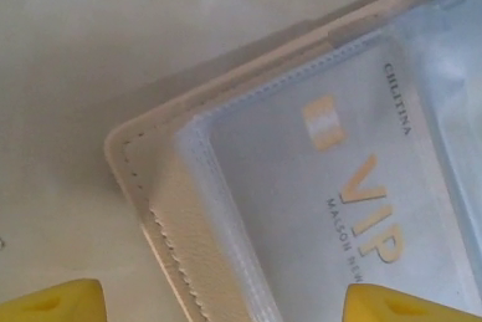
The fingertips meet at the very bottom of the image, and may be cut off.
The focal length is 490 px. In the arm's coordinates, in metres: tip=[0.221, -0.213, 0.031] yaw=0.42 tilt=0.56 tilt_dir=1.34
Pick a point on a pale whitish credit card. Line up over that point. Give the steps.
Pale whitish credit card: pixel (316, 167)
Going straight down, the gripper lands at: (194, 276)
Error right in the picture ≈ 0.025 m
Error up in the picture ≈ 0.025 m
Picture right, in the arm's axes = (cos(yaw), sin(yaw)) = (cos(0.42), sin(0.42)) = (0.913, 0.408)
Picture up, in the arm's axes = (-sin(yaw), cos(yaw)) = (-0.408, 0.913)
Move = error right · picture right + error up · picture up = 0.025 · (0.913, 0.408) + 0.025 · (-0.408, 0.913) = (0.013, 0.033) m
Goal = tip + move = (0.221, -0.213) + (0.013, 0.033) = (0.234, -0.180) m
Distance to move = √(0.013² + 0.033²) = 0.035 m
Lined up to begin with (within 0.02 m)? 0.035 ≥ 0.02, so no
